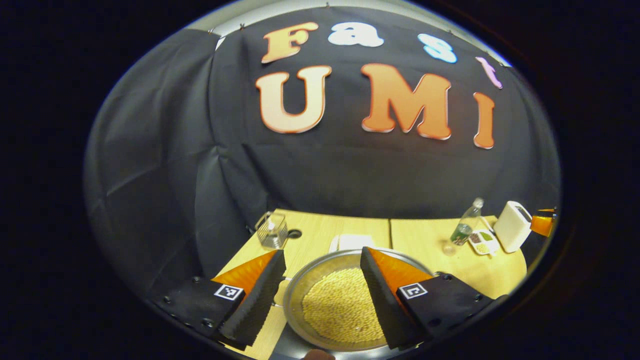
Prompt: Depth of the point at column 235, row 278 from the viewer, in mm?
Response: 76 mm

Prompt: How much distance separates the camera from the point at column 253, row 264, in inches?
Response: 4 in

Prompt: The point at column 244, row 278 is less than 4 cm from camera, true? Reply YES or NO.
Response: NO

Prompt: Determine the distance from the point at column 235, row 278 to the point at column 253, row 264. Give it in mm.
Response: 28 mm

